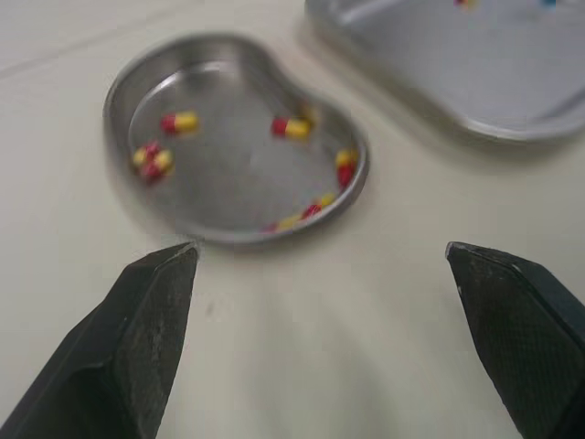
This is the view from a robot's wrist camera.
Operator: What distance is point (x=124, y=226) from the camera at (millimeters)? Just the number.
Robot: 191
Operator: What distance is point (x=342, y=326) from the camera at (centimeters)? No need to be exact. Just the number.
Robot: 16
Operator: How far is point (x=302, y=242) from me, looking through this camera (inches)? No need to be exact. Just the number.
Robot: 7
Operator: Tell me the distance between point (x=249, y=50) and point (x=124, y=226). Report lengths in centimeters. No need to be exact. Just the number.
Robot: 15
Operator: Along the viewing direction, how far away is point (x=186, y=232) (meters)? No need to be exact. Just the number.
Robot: 0.18
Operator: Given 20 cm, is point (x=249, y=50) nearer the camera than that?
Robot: no
